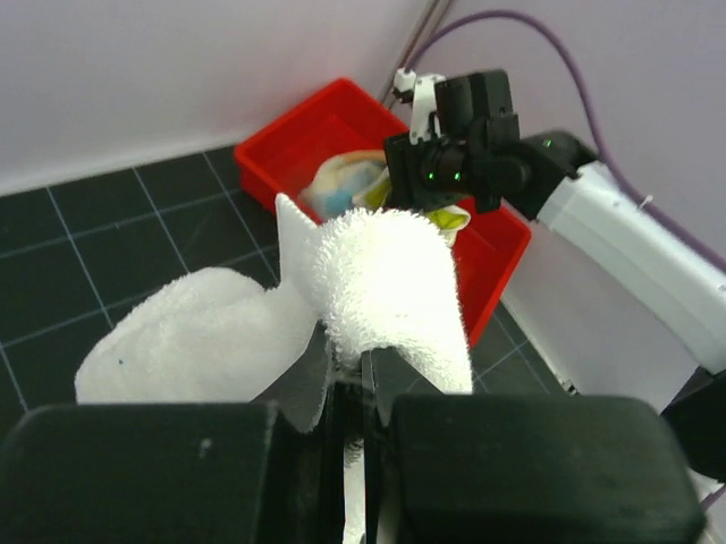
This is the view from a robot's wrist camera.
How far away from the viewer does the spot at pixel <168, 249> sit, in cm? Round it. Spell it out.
Sixty centimetres.
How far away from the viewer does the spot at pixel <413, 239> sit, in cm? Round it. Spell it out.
Thirteen centimetres.
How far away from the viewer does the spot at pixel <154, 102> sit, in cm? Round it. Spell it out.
Fifty-eight centimetres.
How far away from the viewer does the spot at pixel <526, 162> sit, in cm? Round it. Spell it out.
Thirty-eight centimetres.
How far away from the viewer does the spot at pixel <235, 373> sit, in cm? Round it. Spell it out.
Fifteen centimetres.
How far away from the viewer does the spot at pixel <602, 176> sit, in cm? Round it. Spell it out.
Thirty-seven centimetres.
